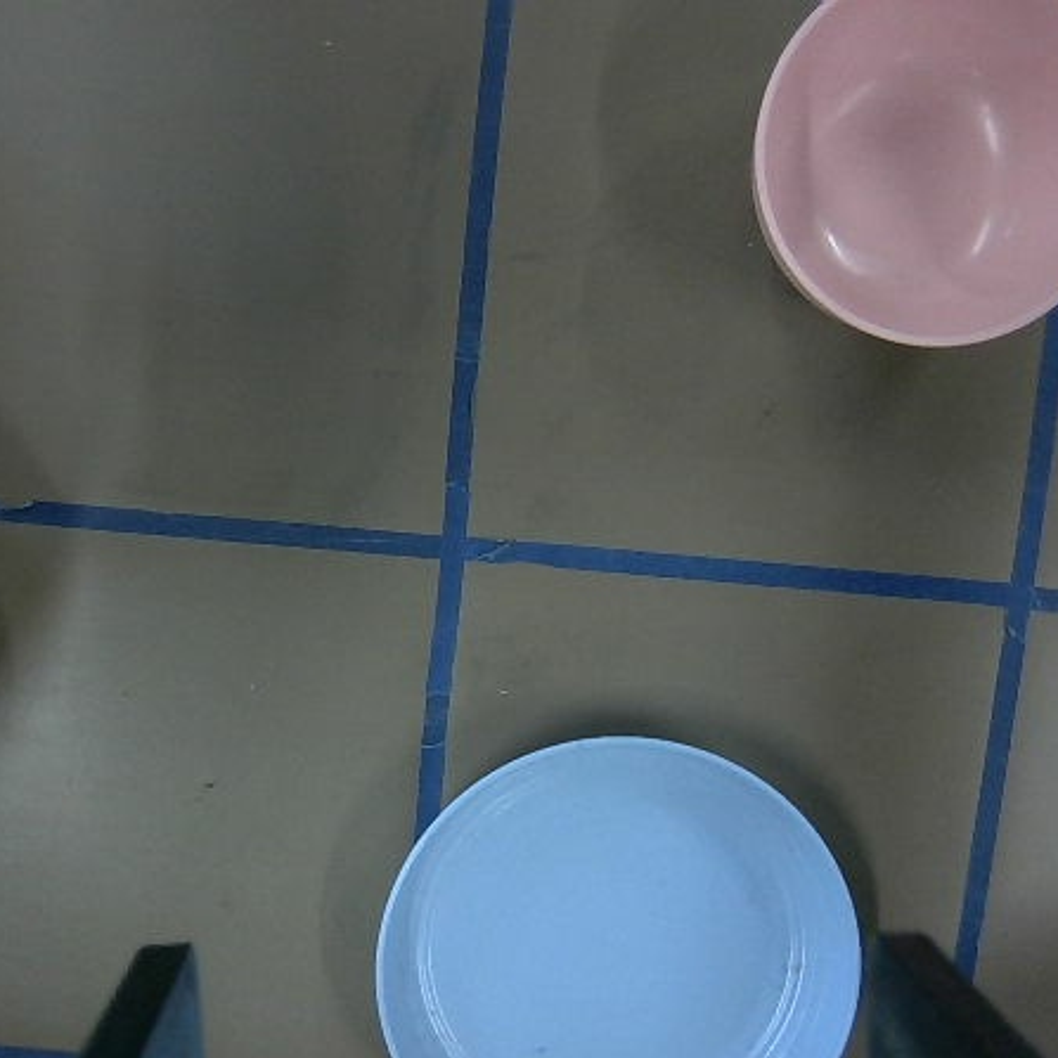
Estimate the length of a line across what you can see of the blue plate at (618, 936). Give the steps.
Physical size ≈ 19.8 cm
Edge pixels: (379, 936), (860, 936)
Size in the image = 860 - 379 = 481 px
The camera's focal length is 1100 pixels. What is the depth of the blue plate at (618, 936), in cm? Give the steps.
Depth = focal length * physical size / size in the image = 1100 * 19.8 / 481 = 45.3 cm
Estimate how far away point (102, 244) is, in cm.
44.8
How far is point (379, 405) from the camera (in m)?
0.454
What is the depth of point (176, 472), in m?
0.457
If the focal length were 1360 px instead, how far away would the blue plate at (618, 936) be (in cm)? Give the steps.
Depth = focal length * physical size / size in the image = 1360 * 19.8 / 481 = 56.0 cm
